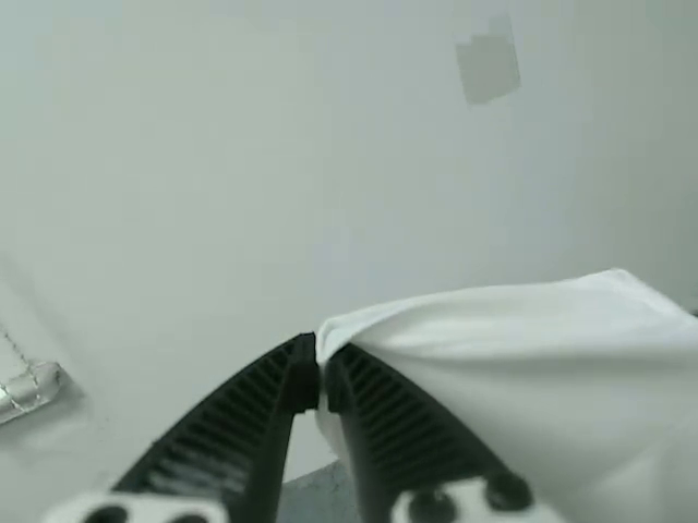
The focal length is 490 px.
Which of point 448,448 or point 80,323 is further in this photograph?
point 80,323

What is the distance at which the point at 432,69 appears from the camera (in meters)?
0.520

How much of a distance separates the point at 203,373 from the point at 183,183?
217 mm

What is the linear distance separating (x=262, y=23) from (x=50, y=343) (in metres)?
0.402

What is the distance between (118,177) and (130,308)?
0.141 m

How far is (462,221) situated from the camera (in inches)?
22.38

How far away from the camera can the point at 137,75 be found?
1.567ft

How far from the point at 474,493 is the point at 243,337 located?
0.509m

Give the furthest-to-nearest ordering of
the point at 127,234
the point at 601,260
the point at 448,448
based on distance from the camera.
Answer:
the point at 601,260 > the point at 127,234 > the point at 448,448

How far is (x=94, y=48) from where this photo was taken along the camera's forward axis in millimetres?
466

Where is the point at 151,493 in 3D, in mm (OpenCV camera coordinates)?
(-31, 37, 79)

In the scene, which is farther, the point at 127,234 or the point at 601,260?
the point at 601,260

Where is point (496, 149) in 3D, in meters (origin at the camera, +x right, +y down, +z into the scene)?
(0.168, -0.128, 0.554)

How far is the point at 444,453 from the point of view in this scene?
0.288ft

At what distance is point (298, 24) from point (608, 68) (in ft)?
1.136

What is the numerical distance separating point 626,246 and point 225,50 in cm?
51.9

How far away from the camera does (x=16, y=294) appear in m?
0.512

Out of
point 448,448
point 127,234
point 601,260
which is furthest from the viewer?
point 601,260

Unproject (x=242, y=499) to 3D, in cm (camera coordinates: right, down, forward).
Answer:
(-1.6, 3.7, 7.8)

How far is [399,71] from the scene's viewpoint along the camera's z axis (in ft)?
1.690

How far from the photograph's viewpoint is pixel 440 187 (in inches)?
21.81

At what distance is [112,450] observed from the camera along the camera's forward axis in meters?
0.580

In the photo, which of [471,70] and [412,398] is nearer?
[412,398]
